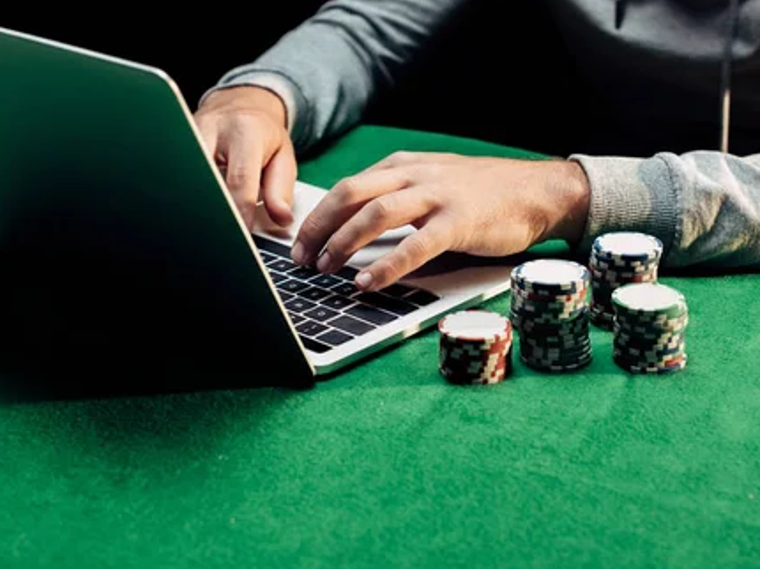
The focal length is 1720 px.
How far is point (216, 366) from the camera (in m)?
0.920
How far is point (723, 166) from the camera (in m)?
1.046
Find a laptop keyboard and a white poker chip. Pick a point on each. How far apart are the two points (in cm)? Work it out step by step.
Laptop keyboard: at (333, 299), depth ~ 98.1 cm
White poker chip: at (476, 326), depth ~ 90.2 cm
Offset in the image plane ~ 7.9 cm
Depth offset = 98.1 - 90.2 = 7.9 cm
Distance = sqrt(offset in the image plane**2 + depth offset**2) = sqrt(7.9**2 + 7.9**2) = 11.2 cm
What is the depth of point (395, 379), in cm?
90.6
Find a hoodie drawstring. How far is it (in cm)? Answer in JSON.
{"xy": [734, 15], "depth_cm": 131.0}
